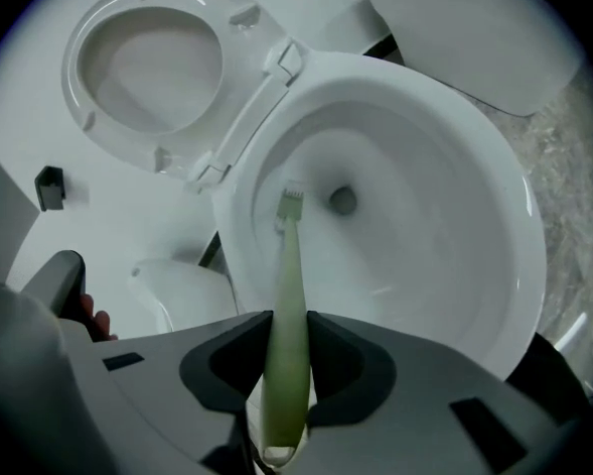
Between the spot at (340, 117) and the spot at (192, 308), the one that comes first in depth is the spot at (340, 117).
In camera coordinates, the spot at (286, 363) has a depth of 3.1 inches.
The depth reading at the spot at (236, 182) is 10.1 inches.
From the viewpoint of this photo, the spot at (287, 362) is 3.1 inches away.
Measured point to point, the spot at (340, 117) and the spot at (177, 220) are 36.7 inches apart.
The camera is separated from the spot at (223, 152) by 9.3 inches.
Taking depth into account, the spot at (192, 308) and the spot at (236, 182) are 29.5 inches apart.
